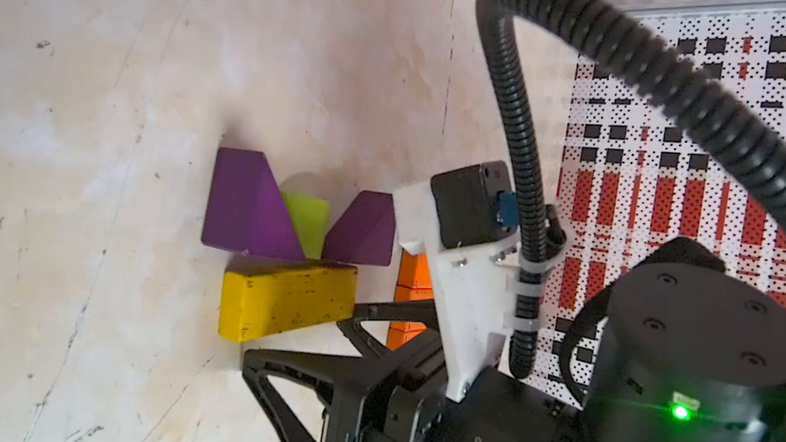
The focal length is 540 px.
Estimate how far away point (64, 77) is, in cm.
18.3
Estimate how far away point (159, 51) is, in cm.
21.2
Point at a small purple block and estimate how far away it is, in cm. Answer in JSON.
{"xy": [246, 227], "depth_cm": 23.0}
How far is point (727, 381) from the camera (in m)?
0.152
